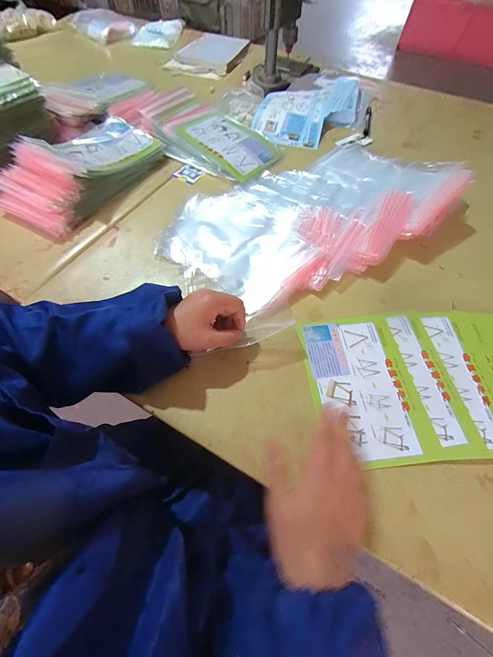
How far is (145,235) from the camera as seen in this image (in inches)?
19.35

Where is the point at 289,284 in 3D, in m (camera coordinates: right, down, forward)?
(0.070, -0.071, 0.431)

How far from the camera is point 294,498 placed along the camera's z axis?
0.249m

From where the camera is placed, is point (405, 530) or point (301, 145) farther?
point (301, 145)

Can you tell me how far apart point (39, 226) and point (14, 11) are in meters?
1.034

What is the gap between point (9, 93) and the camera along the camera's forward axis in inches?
20.12

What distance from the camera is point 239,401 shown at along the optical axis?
36.1 cm

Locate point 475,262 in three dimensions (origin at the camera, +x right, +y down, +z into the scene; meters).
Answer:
(0.416, -0.120, 0.482)

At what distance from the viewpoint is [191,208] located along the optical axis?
20.66 inches

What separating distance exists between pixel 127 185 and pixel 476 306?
68.9 centimetres

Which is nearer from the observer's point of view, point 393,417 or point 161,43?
point 393,417

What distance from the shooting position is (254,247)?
18.55 inches

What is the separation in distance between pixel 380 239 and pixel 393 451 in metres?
0.331

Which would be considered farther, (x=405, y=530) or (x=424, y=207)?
(x=424, y=207)

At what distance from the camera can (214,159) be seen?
0.583 metres

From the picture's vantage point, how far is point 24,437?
0.215 meters

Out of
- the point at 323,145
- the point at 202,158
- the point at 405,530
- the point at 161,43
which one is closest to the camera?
the point at 405,530

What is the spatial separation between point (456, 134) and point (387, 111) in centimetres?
20.0

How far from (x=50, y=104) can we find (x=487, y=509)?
1015 millimetres

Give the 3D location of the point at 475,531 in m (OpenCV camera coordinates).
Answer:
(0.256, 0.227, 0.297)

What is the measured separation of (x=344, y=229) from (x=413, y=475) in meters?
0.384

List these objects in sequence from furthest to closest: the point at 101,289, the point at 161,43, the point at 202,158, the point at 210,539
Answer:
the point at 161,43 → the point at 202,158 → the point at 101,289 → the point at 210,539

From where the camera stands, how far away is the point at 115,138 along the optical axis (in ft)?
1.945
